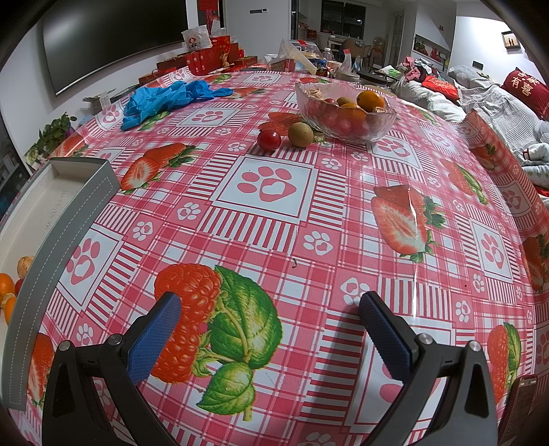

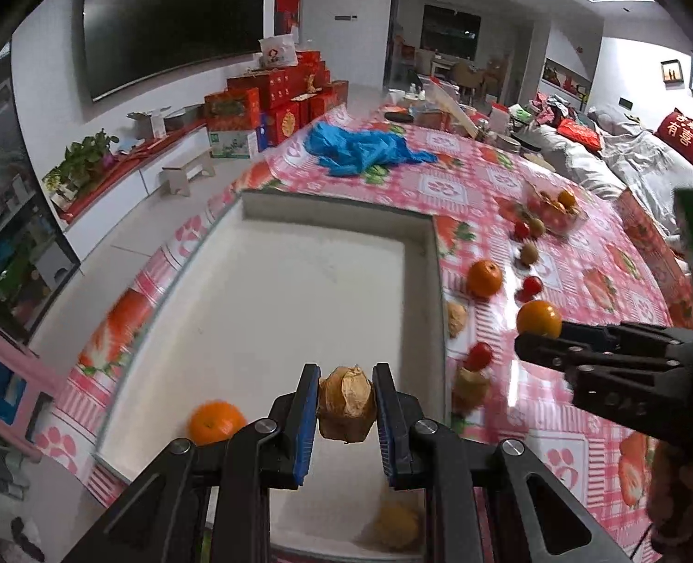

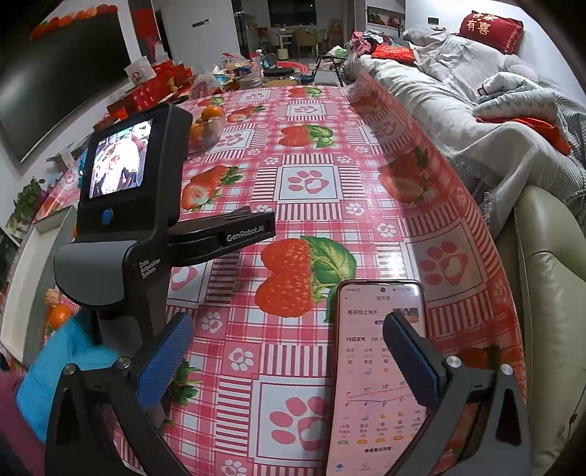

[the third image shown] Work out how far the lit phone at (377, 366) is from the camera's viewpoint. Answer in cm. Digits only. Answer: 13.4
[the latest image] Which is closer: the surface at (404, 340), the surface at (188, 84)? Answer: surface at (404, 340)
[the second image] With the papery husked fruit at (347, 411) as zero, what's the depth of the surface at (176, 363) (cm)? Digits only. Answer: 9.1
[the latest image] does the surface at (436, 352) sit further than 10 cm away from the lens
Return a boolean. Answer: false
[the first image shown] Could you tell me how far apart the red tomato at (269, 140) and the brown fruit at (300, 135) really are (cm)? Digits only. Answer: 3.2
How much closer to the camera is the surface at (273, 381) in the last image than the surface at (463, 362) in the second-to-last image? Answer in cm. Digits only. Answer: 6.3
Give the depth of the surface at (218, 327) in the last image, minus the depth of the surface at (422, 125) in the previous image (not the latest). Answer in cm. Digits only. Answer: -61.1
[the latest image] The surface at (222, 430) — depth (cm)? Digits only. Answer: 12.3
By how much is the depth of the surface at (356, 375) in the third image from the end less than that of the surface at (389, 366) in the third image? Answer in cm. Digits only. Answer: 4.6
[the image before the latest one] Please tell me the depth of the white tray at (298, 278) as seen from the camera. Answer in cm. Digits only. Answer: 25.2
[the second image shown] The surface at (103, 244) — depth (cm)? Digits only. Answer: 106.3
